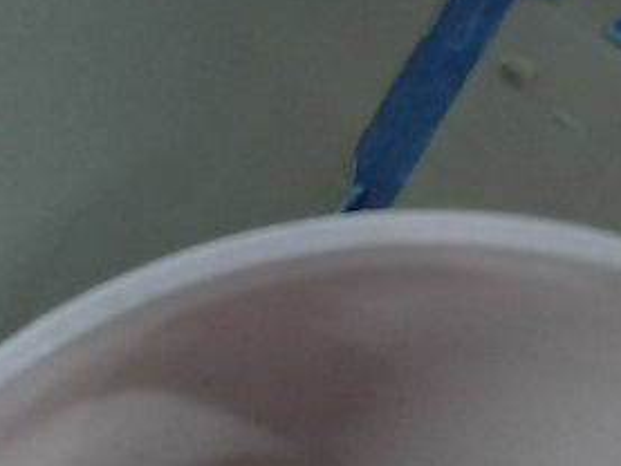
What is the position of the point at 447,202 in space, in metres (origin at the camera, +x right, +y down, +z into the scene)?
(0.022, -0.005, 0.171)

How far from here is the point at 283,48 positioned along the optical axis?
17.0 cm

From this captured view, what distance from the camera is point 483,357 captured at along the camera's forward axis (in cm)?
14.8

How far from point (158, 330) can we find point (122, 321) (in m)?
0.01

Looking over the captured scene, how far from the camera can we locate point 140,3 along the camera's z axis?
0.17m

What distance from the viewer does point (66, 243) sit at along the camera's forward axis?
17.0 cm

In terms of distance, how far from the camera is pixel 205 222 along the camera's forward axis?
0.559 feet

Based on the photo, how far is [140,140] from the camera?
0.557 feet

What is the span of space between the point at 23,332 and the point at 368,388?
2.37 inches

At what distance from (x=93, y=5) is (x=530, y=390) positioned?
0.299ft

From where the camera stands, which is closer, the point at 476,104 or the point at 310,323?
the point at 310,323

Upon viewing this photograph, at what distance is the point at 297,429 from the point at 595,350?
4.8cm

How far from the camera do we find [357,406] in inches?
6.22

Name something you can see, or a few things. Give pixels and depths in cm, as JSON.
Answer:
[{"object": "pink bowl", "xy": [263, 375], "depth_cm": 15.0}]

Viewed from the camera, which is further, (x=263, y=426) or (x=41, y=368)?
(x=263, y=426)

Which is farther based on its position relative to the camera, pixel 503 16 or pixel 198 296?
pixel 503 16

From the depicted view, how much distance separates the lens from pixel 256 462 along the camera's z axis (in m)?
0.16

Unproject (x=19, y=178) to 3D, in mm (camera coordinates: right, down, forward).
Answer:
(-47, -9, 169)
